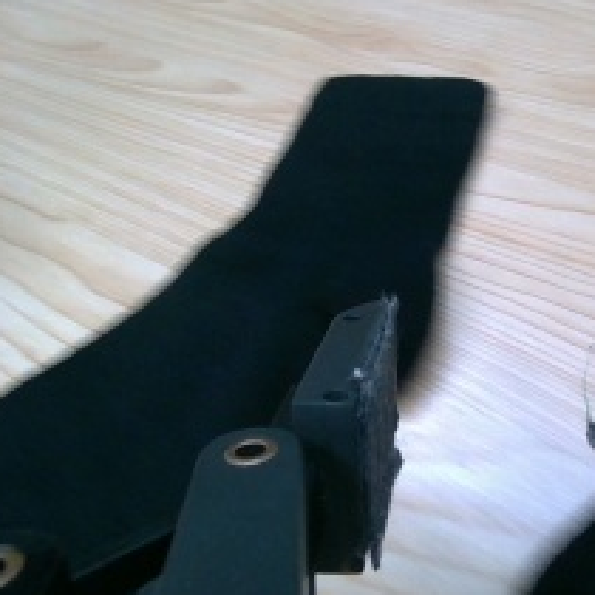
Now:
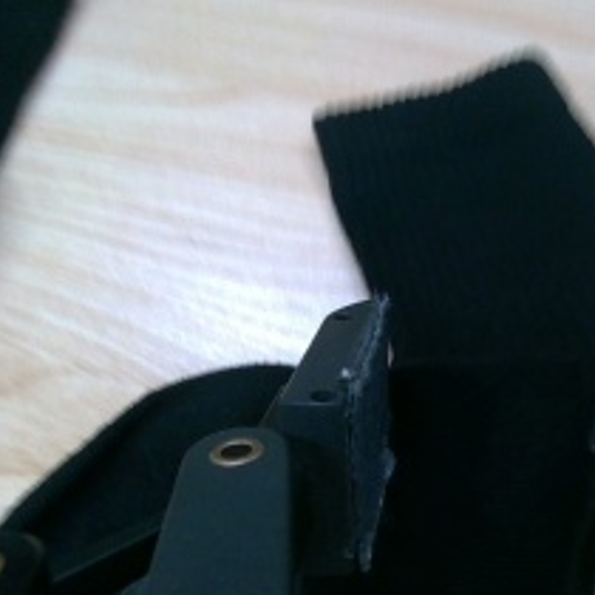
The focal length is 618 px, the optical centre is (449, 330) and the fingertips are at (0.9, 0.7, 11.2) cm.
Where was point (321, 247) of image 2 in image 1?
out of view
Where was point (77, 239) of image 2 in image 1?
[526, 326]
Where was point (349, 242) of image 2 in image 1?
out of view
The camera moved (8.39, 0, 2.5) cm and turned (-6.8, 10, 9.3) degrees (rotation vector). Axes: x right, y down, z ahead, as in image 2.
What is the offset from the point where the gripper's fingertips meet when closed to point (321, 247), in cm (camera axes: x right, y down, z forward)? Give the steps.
Same point in image 1: out of view, so can't triangulate
Estimated depth: about 15.7 cm
Right of the camera = (x - centre x) * depth / focal length = (321 - 449) * 15.7 / 618 = -3.3 cm
Down from the camera = (y - centre y) * depth / focal length = (247 - 330) * 15.7 / 618 = -2.1 cm
Offset = (right, down, depth) - fingertips = (-3.3, -2.1, 15.7) - (0.9, 0.7, 11.2) = (-4.2, -2.8, 4.5) cm
Between the fingers? no
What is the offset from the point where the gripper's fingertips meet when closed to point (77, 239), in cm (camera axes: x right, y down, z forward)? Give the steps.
Same point in image 1: (526, 326)
Lens distortion: small
With the camera's turn undone = (526, 326) rotated by (6.8, -10, -9.3) degrees = (411, 249)
Shift in x = 411 - 77 = 334 px
Pixels from centre = 411 - 449 = -38 px
Depth = (focal length * move right - pixels from centre * move ahead) / shift = (618 * 8.39 - (-38) * 2.5) / 334 = (5185.02 - (-95)) / 334 = 5280.02 / 334 = 15.8 cm
Right of the camera = (x - centre x) * depth / focal length = (77 - 449) * 15.8 / 618 = -9.5 cm
Down from the camera = (y - centre y) * depth / focal length = (239 - 330) * 15.8 / 618 = -2.3 cm
Offset = (right, down, depth) - fingertips = (-9.5, -2.3, 15.8) - (0.9, 0.7, 11.2) = (-10.4, -3.0, 4.6) cm
Between the fingers? no
